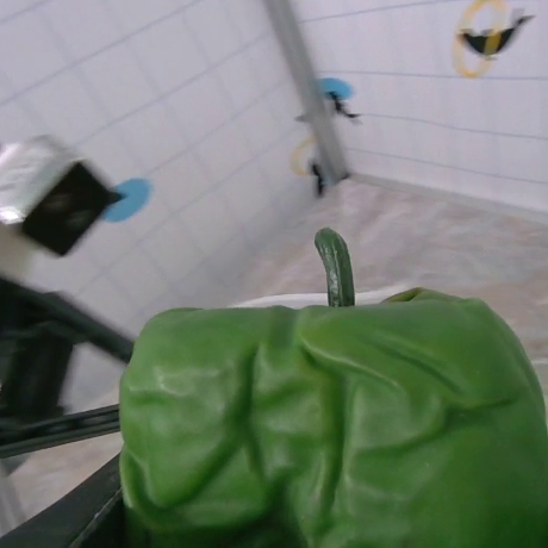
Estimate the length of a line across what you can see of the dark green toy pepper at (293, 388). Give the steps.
Real span ≈ 6.3 cm
Edge pixels: (122, 388), (540, 388)
Span in pixels = 540 - 122 = 418 px
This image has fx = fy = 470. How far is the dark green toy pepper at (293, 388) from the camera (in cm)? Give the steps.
Distance from the camera = focal length × real span / span in pixels = 470 × 6.3 / 418 = 7.1 cm
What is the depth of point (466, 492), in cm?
6.0
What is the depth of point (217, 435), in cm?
6.4
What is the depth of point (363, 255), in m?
0.714
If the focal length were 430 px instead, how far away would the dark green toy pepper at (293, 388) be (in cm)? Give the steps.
Distance from the camera = focal length × real span / span in pixels = 430 × 6.3 / 418 = 6.5 cm
